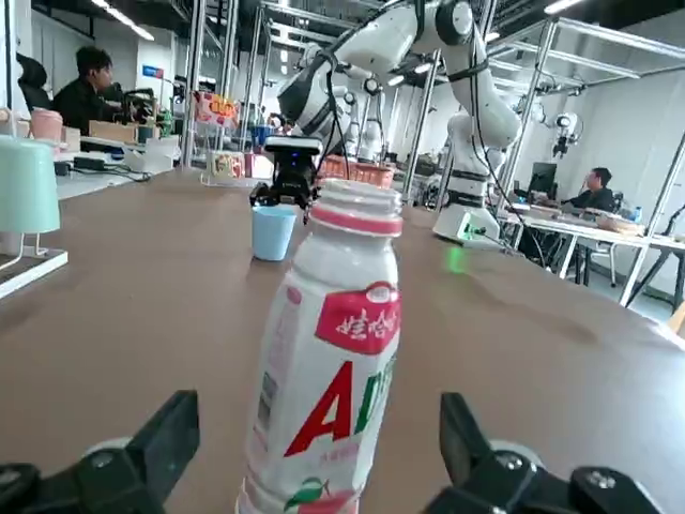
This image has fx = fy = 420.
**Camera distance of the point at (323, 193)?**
6.8 in

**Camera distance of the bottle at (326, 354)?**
6.8 in

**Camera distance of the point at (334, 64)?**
35.6 in

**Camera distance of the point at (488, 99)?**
42.5 in

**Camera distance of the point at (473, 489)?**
3.6 in

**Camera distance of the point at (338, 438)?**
7.2 in

